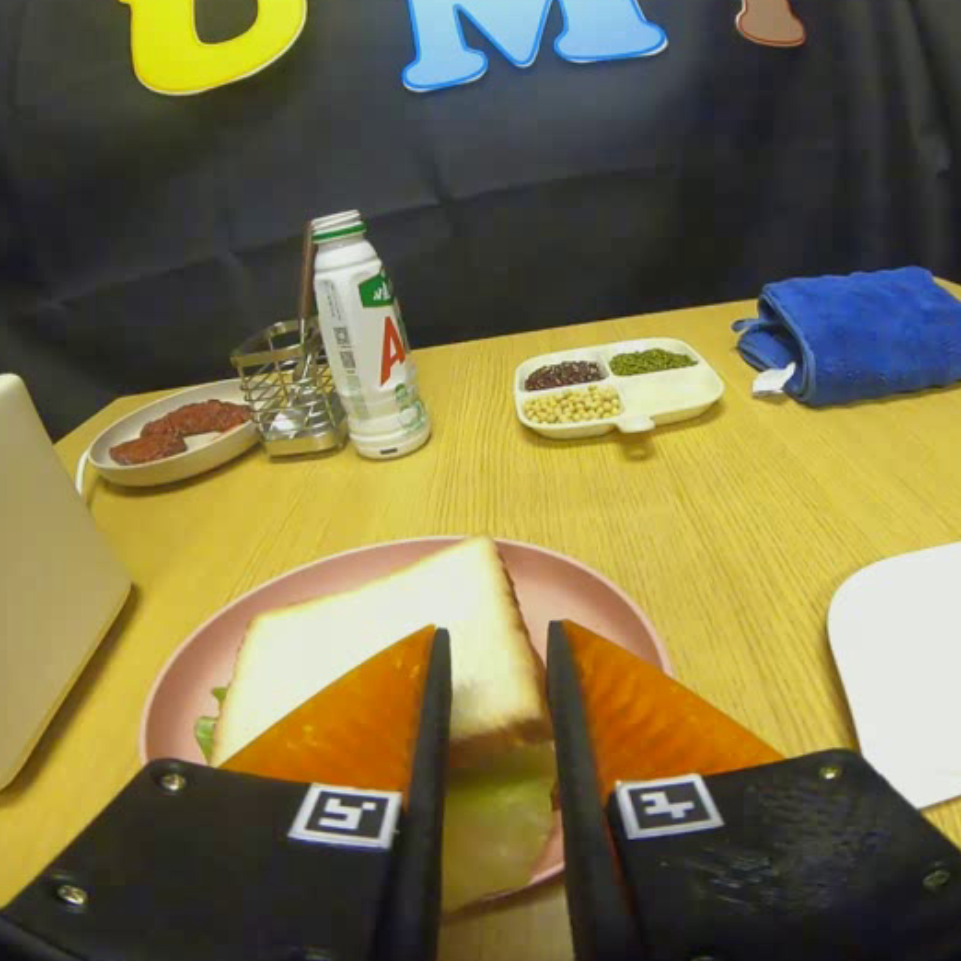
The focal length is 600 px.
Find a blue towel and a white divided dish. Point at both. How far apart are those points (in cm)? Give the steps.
Blue towel: at (875, 330), depth ≈ 39.1 cm
White divided dish: at (663, 394), depth ≈ 44.2 cm
Offset in the image plane ≈ 17.1 cm
Depth offset = 44.2 − 39.1 = 5.1 cm
Straight-line distance = √(offset in the image plane² + depth offset²) = √(17.1² + 5.1²) = 17.8 cm
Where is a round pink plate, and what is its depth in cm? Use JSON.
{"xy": [564, 593], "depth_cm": 26.2}
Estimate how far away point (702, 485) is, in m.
0.35
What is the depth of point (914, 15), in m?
0.59
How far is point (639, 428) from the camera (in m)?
0.40
